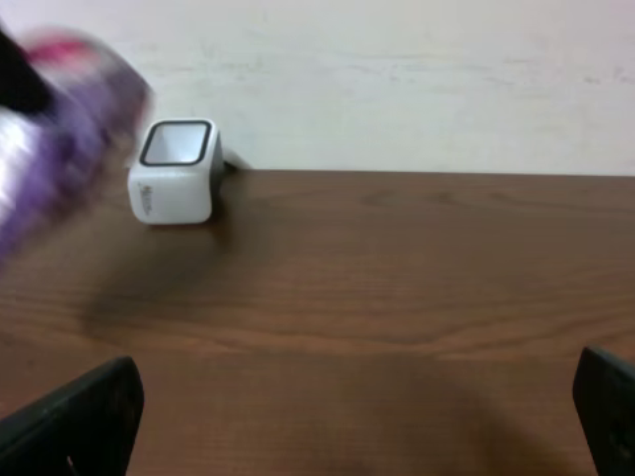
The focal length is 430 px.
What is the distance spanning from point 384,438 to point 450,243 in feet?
0.765

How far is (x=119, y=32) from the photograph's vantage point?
55.4 cm

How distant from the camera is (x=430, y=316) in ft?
1.132

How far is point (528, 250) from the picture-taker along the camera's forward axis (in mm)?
418

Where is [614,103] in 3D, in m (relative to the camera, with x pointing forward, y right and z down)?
(0.518, 0.381, -0.173)

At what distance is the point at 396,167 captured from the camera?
0.601 m

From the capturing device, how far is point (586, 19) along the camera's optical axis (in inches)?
18.74

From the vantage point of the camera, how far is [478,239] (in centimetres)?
44.0

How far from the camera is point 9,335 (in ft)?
1.166

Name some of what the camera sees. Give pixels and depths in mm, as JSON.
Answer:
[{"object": "blurred bag", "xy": [24, 147], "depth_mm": 242}, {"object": "scanner", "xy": [172, 173], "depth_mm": 467}]

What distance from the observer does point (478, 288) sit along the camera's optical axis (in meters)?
0.371

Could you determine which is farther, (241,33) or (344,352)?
(241,33)

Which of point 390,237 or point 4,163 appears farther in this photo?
point 390,237

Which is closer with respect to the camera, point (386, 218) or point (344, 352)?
point (344, 352)

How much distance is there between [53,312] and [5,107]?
0.204 meters

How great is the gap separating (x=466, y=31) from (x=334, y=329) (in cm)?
39.5

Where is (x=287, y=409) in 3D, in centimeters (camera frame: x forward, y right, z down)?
(28.0, -1.9, 11.1)

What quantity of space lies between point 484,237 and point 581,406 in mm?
378
